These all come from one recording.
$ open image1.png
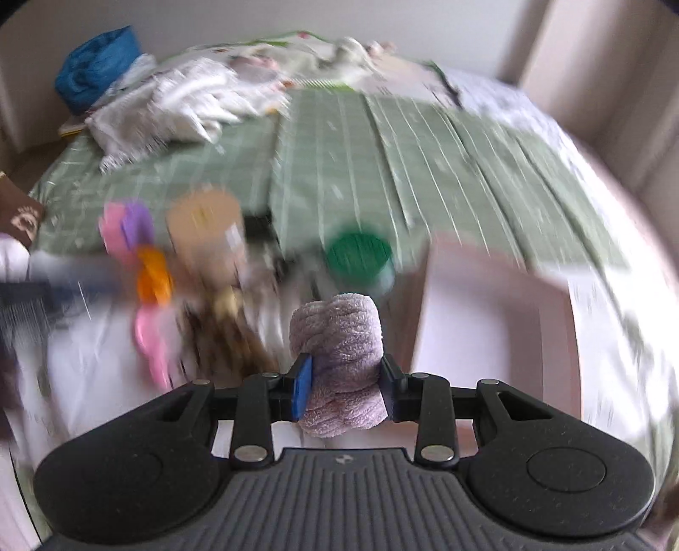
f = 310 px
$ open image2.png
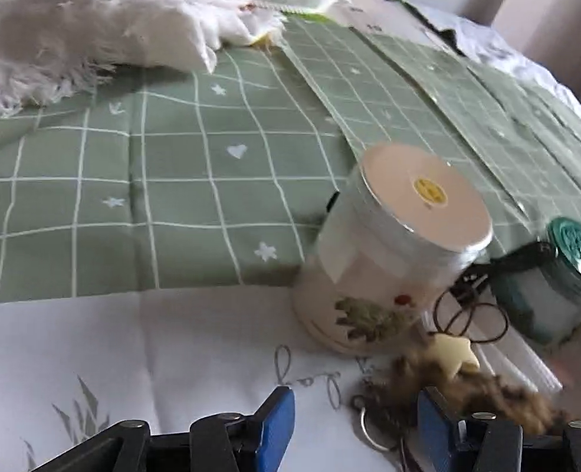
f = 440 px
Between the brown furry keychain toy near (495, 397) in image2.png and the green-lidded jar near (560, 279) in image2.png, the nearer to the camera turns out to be the brown furry keychain toy.
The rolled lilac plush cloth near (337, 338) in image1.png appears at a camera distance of 12.5 centimetres.
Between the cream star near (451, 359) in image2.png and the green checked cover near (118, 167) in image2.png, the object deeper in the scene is the green checked cover.
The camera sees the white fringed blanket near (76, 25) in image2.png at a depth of 32.0 centimetres.
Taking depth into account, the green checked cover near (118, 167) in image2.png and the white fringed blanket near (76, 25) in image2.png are 15.5 centimetres apart.
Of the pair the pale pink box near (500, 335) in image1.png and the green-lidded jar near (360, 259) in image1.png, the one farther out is the pale pink box.
